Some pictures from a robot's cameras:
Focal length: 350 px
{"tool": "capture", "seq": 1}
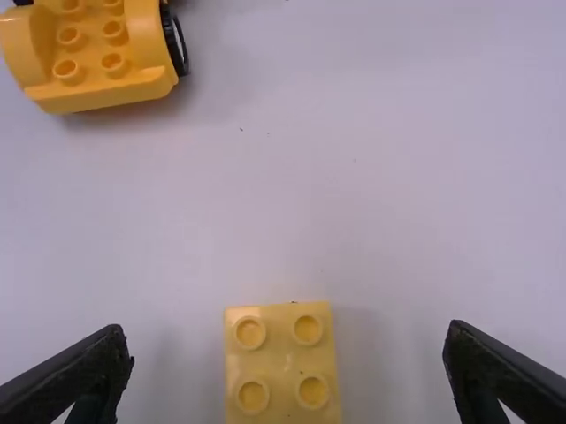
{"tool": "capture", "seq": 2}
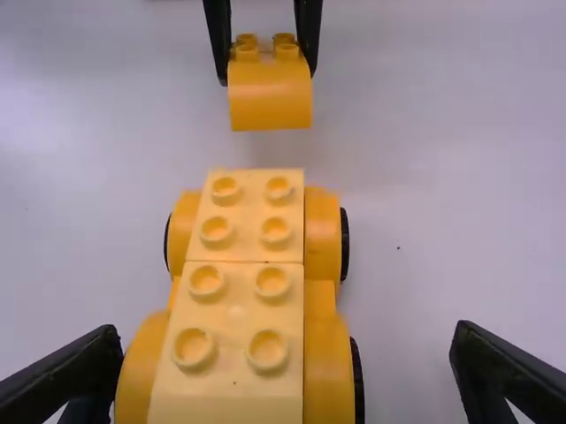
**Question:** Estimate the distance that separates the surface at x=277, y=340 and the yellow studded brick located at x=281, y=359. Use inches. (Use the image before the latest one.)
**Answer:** Approx. 0.2 inches.

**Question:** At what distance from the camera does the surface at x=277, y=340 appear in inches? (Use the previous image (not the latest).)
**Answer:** Approx. 3.8 inches.

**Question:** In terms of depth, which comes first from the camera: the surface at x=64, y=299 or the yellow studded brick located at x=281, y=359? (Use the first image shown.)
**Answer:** The yellow studded brick located at x=281, y=359.

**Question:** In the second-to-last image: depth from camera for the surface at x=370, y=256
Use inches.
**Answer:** Approx. 5.0 inches.

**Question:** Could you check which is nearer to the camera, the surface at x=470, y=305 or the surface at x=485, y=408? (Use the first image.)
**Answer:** The surface at x=485, y=408.

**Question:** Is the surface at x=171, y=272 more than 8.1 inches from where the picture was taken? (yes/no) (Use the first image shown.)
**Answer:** No.

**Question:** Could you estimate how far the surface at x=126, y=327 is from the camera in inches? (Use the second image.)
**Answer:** Approx. 4.7 inches.

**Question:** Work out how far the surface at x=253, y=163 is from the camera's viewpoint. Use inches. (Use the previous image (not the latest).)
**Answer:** Approx. 5.4 inches.

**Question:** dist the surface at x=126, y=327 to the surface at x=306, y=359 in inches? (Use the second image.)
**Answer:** Approx. 2.9 inches.

